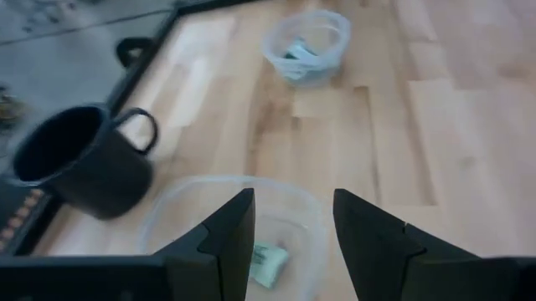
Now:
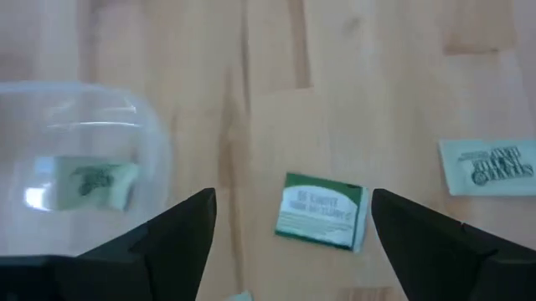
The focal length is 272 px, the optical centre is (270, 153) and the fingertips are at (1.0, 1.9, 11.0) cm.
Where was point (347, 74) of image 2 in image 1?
[469, 199]
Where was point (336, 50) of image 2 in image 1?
[455, 179]
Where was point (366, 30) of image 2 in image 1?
[480, 167]
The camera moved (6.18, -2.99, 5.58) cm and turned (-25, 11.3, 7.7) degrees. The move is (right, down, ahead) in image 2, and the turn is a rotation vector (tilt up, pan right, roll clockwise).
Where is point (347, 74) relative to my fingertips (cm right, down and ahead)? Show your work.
In image 1: (469, 199)
Lens distortion: small
With the camera's turn undone = (469, 199) rotated by (25, -11.3, -7.7) degrees = (398, 57)
Disparity in x = 398 - 347 = 51 px
Pixels from centre = 398 - 270 = 128 px
Depth = (focal length × move right - pixels from centre × move ahead) / disparity = (272 × 6.18 - 128 × 5.58) / 51 = (1680.96 - 714.24) / 51 = 966.72 / 51 = 19.0 cm
Right of the camera = (x - centre x) × depth / focal length = (347 - 270) × 19.0 / 272 = 5.4 cm
Down from the camera = (y - centre y) × depth / focal length = (74 - 153) × 19.0 / 272 = -5.5 cm
Offset = (right, down, depth) - fingertips = (5.4, -5.5, 19.0) - (1.0, 1.9, 11.0) = (4.4, -7.4, 8.0) cm
Between the fingers? no
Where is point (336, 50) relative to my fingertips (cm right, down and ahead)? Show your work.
In image 1: (455, 179)
Lens distortion: small
With the camera's turn undone = (455, 179) rotated by (25, -11.3, -7.7) degrees = (388, 39)
Disparity in x = 388 - 336 = 52 px
Pixels from centre = 388 - 270 = 118 px
Depth = (focal length × move right - pixels from centre × move ahead) / disparity = (272 × 6.18 - 118 × 5.58) / 52 = (1680.96 - 658.44) / 52 = 1022.52 / 52 = 19.7 cm
Right of the camera = (x - centre x) × depth / focal length = (336 - 270) × 19.7 / 272 = 4.8 cm
Down from the camera = (y - centre y) × depth / focal length = (50 - 153) × 19.7 / 272 = -7.5 cm
Offset = (right, down, depth) - fingertips = (4.8, -7.5, 19.7) - (1.0, 1.9, 11.0) = (3.8, -9.4, 8.7) cm
Between the fingers? no
